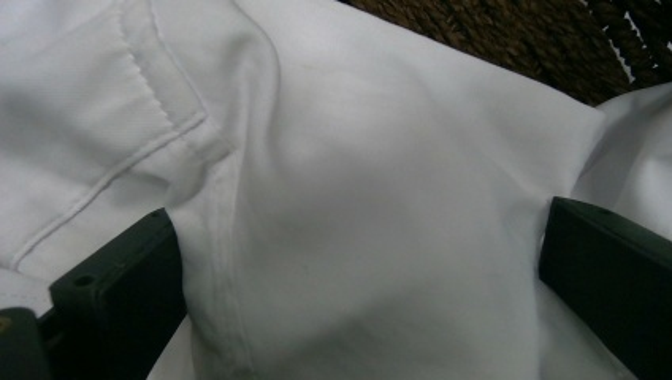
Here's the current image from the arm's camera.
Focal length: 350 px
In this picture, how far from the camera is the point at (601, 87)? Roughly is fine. 0.11 m
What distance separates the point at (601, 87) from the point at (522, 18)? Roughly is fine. 0.03 m
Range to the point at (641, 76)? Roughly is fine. 0.11 m
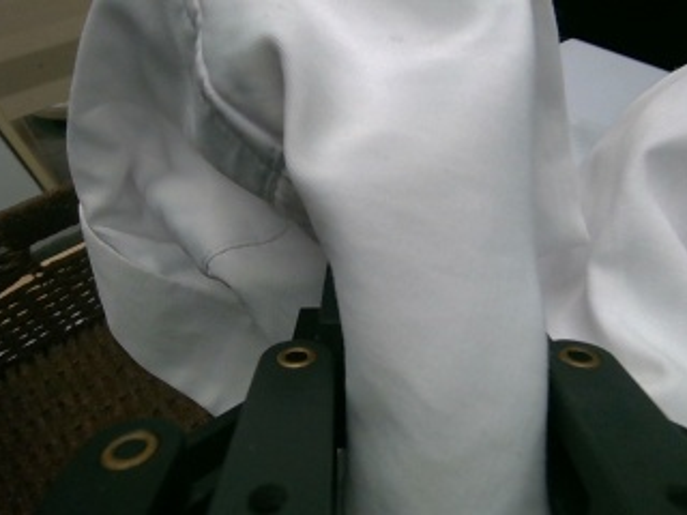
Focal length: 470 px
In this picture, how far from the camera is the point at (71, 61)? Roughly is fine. 1.22 m
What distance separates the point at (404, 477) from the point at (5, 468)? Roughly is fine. 0.35 m
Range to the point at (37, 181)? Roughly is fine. 1.28 m
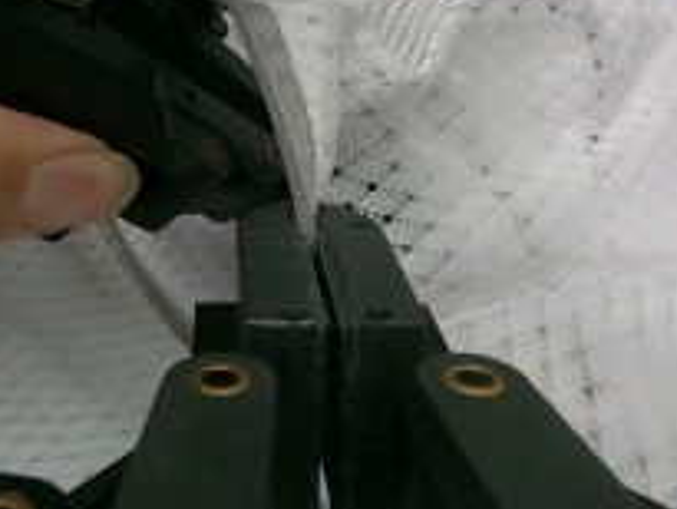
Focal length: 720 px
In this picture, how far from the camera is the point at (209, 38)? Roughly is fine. 0.15 m
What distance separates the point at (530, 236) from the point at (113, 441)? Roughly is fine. 0.12 m
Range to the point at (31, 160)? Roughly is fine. 0.08 m
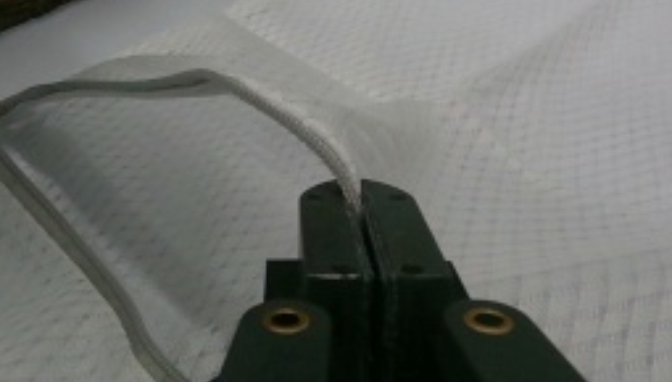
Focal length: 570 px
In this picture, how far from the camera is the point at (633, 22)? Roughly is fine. 0.27 m
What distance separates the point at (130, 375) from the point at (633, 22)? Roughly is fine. 0.26 m
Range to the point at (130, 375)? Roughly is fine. 0.15 m
